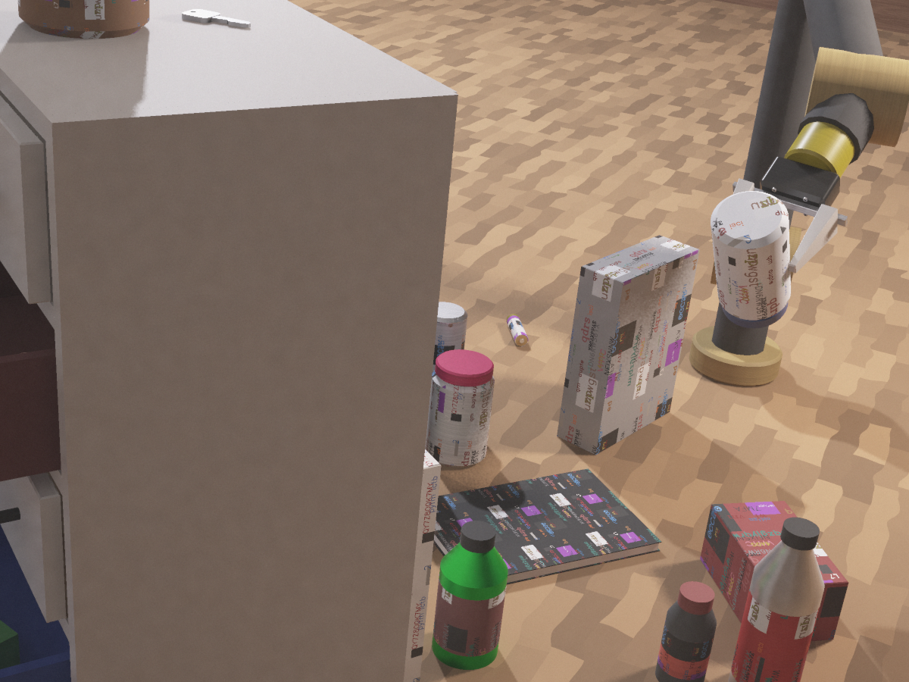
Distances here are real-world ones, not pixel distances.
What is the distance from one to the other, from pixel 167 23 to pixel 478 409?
0.66 metres

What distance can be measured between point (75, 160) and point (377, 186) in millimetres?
180

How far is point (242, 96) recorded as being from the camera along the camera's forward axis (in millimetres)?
732

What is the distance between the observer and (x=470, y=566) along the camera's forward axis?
1120 millimetres

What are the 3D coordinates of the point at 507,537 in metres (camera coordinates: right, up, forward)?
(0.053, -0.199, 1.326)

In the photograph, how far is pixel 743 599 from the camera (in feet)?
4.09

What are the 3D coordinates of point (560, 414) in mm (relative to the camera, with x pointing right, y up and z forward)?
(123, -86, 1531)

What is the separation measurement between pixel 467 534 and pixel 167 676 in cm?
34.0

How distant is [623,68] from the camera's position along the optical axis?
3.21m

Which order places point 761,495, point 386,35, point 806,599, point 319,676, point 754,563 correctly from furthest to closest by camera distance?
point 386,35, point 761,495, point 754,563, point 806,599, point 319,676

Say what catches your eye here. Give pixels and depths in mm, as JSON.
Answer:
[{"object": "key", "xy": [212, 17], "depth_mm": 883}, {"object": "bottle", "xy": [470, 600], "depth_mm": 1123}]

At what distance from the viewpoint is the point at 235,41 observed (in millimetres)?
843

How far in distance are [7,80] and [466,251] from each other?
1344 millimetres

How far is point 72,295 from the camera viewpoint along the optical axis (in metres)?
0.70

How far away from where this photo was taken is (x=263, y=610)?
0.87m

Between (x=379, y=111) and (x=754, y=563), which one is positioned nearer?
(x=379, y=111)

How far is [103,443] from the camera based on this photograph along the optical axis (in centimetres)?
75.1

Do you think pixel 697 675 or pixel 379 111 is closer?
pixel 379 111
